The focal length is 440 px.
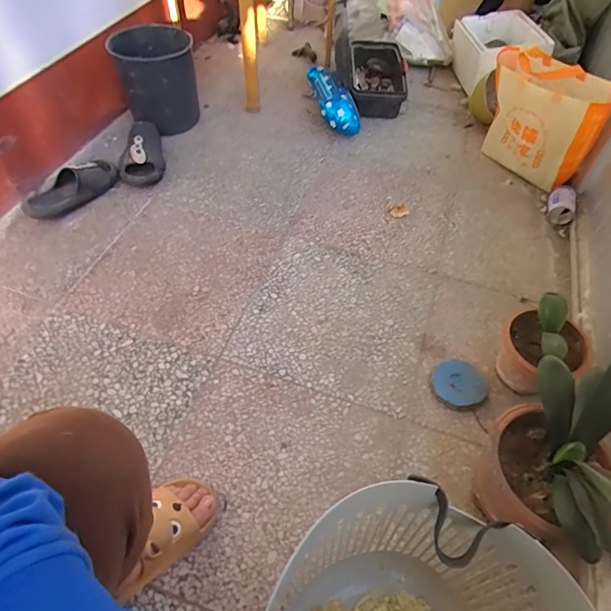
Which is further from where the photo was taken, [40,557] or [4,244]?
[4,244]

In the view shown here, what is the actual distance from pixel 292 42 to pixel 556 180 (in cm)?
143.3

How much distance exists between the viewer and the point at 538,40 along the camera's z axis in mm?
1605

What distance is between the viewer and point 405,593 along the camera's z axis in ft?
2.259

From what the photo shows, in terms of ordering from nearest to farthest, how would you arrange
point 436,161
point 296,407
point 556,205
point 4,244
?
1. point 296,407
2. point 4,244
3. point 556,205
4. point 436,161

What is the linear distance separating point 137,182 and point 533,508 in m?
1.214

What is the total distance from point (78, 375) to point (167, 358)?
0.580ft

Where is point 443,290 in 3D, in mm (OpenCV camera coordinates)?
(341, -36, 1087)

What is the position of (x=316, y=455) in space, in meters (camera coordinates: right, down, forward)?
(0.020, 0.279, 0.820)

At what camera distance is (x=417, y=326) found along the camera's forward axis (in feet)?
3.332

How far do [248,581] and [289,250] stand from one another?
74.2cm

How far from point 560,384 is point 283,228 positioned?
0.780m

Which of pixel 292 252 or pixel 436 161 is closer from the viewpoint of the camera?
pixel 292 252

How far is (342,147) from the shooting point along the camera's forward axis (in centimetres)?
146.9

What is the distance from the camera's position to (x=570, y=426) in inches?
25.75

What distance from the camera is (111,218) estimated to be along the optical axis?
1207 mm

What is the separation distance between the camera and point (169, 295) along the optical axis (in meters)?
1.046

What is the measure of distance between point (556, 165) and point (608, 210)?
243 mm

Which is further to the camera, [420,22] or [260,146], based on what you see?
[420,22]

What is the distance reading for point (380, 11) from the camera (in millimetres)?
1927

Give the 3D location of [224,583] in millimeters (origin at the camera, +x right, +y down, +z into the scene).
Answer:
(-129, 441, 698)

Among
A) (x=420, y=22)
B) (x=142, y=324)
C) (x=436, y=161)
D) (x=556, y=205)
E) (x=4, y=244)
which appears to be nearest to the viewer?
(x=142, y=324)

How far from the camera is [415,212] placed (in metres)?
1.273
